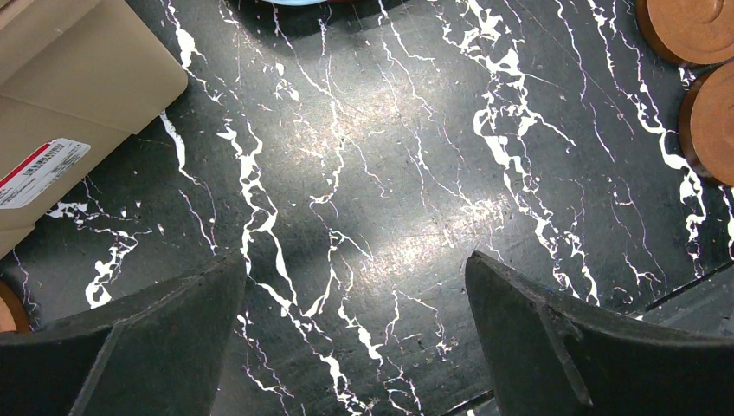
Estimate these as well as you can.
How much more must the gripper move forward for its fingers to be level with the dark wooden coaster near (707, 108)? Use inches.
Answer:
7
Tell me the sideways distance I'd have to cover to line up with the dark wooden coaster near (707, 108). Use inches. Use signs: + is right.
Answer:
+12
